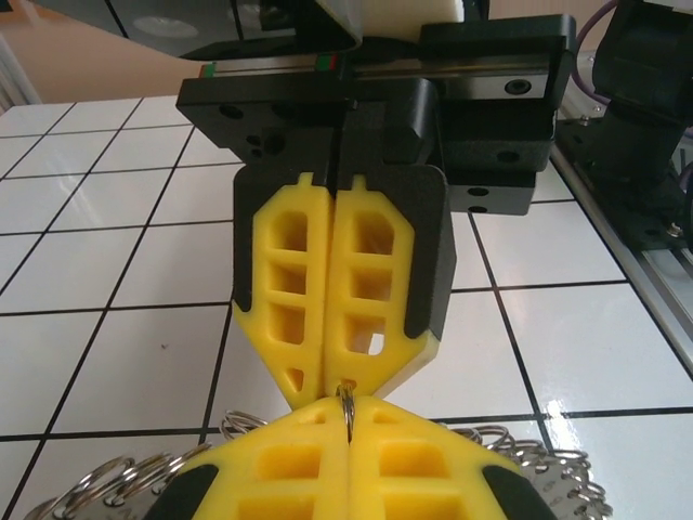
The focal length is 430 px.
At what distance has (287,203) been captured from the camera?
10.7 centimetres

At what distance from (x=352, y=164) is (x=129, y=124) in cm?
55.9

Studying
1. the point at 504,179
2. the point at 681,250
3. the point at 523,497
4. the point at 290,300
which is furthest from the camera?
the point at 681,250

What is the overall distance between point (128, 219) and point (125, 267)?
0.226 ft

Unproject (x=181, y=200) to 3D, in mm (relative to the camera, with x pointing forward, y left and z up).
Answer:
(429, 164, 62)

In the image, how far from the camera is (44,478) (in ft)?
0.803

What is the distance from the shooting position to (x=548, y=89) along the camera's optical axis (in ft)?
0.350

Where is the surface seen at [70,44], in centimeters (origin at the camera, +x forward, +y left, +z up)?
(61.9, 40.0, 31.8)

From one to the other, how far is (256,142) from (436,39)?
0.199 ft

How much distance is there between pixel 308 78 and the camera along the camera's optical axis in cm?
10.9

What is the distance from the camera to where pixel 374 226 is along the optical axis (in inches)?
4.15

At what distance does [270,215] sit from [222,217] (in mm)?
313

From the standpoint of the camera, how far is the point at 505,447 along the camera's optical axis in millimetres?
237

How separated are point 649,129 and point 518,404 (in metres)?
0.256

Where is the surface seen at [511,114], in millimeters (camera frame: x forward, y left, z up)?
(117, -46, 41)

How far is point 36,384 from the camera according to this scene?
290mm

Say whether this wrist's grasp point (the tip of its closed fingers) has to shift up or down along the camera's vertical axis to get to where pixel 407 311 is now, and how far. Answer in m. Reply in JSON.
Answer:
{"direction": "up", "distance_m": 0.023}

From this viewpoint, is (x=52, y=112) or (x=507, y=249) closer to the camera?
(x=507, y=249)

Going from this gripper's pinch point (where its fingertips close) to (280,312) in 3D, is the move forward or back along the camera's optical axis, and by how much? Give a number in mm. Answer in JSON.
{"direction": "forward", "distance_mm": 19}

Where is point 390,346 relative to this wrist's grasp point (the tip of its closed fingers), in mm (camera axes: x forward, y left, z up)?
(7, -9, 15)

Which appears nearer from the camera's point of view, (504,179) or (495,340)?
(504,179)

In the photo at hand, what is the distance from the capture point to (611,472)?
227mm

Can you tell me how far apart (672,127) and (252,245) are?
14.97 inches

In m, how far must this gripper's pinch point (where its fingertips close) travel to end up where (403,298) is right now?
0.029

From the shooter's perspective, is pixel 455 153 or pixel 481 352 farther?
pixel 481 352

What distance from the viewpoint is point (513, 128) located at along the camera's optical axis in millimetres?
116

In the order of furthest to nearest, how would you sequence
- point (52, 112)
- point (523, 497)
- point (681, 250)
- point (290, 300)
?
point (52, 112) > point (681, 250) > point (290, 300) > point (523, 497)
